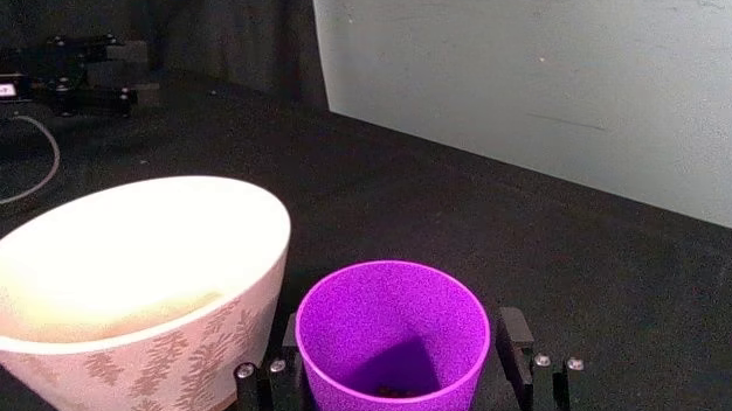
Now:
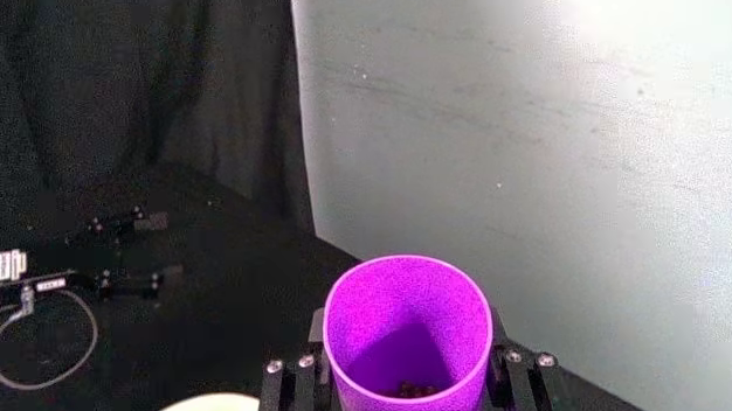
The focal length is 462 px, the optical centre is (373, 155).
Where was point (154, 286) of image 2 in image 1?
[124, 97]
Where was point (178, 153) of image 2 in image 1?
[184, 61]
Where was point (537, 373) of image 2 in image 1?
on the gripper
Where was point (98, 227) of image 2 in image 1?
[60, 43]
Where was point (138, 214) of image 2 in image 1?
[111, 39]
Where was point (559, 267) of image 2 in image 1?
[616, 148]
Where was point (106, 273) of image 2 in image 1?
[64, 79]
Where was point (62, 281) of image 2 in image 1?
[10, 89]
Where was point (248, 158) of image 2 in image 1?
[260, 68]
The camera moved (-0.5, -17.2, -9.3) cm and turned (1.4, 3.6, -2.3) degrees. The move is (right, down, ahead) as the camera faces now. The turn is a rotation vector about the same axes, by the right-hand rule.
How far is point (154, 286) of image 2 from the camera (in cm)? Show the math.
Same point in image 1: (124, 97)
Lens distortion: small
Without the rotation = (124, 97) rotated by (-1.4, -3.6, 2.3) degrees = (88, 96)
Shift in y = 96 - 286 = -190 px
Pixels from centre = 96 - 155 = -59 px
Depth = (focal length * move down - pixels from centre * move ahead) / shift = (462 * (-17.2) - (-59) * (-9.3)) / (-190) = (-7946.4 - 548.7) / (-190) = -8495.1 / (-190) = 44.7 cm
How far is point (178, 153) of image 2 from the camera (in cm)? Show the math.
Same point in image 1: (184, 61)
Lens distortion: small
Without the rotation = (184, 61) rotated by (-1.4, -3.6, 2.3) degrees = (154, 62)
Shift in y = 62 - 153 = -91 px
Pixels from centre = 62 - 155 = -93 px
Depth = (focal length * move down - pixels from centre * move ahead) / shift = (462 * (-17.2) - (-93) * (-9.3)) / (-91) = (-7946.4 - 864.9) / (-91) = -8811.3 / (-91) = 96.8 cm
